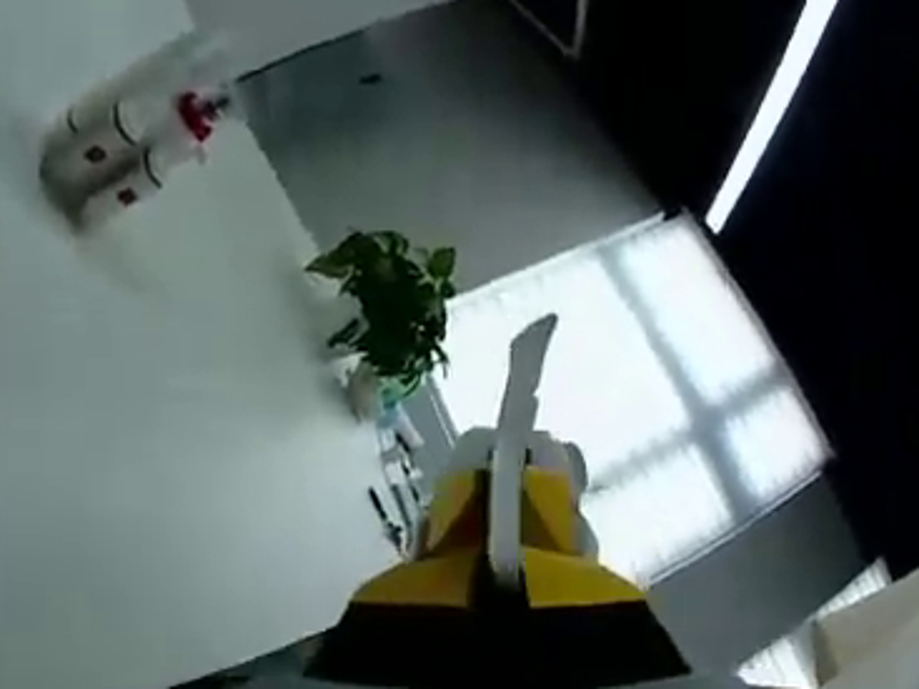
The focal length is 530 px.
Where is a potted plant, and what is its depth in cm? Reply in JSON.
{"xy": [399, 284], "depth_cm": 111.9}
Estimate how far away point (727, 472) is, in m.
2.469
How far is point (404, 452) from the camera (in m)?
1.561
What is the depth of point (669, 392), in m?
2.642
